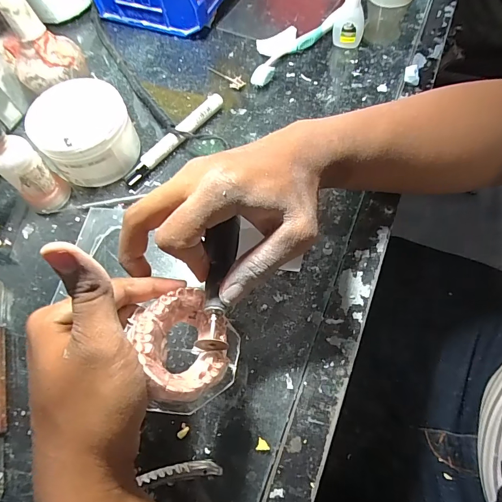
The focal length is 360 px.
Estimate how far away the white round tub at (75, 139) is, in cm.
37.0
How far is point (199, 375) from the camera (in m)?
0.223
